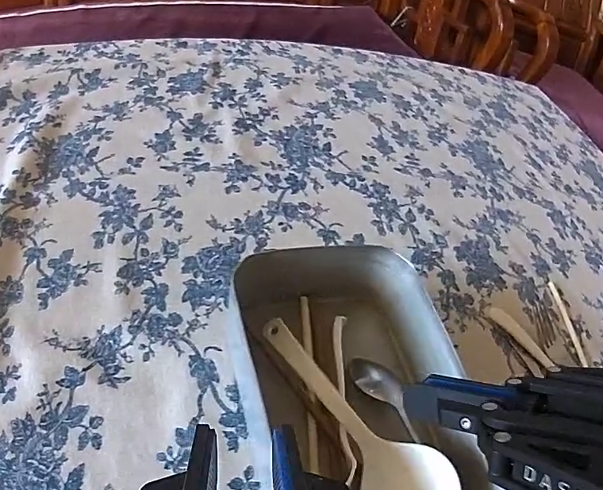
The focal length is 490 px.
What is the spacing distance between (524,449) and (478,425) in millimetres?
35

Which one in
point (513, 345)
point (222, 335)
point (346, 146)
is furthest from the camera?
point (346, 146)

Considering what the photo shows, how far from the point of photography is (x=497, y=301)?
39.5 cm

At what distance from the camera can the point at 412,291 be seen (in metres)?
0.319

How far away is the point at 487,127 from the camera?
0.642m

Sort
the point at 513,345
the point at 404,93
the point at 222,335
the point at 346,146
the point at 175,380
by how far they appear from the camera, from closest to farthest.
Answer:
the point at 175,380 → the point at 222,335 → the point at 513,345 → the point at 346,146 → the point at 404,93

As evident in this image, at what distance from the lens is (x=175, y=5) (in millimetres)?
1104

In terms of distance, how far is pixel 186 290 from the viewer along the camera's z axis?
0.337m

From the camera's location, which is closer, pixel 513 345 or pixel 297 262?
pixel 297 262

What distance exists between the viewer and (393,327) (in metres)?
0.343

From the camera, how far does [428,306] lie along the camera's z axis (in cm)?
30.2

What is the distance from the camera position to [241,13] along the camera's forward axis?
3.634 ft

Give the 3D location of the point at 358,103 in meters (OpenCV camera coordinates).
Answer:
(0.073, -0.179, 0.598)

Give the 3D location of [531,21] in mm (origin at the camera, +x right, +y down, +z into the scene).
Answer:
(513, -506, 918)

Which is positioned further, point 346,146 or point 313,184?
point 346,146

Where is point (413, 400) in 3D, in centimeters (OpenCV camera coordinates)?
(5.7, 7.5, 23.0)

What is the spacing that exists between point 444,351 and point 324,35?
0.975 meters

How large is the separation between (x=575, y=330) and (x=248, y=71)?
0.485 metres

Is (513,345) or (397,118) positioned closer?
(513,345)

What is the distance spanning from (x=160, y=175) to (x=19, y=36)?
0.817 meters

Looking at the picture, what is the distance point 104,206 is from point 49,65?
1.050 ft

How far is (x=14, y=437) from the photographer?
232mm

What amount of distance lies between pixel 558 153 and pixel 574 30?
1193 millimetres
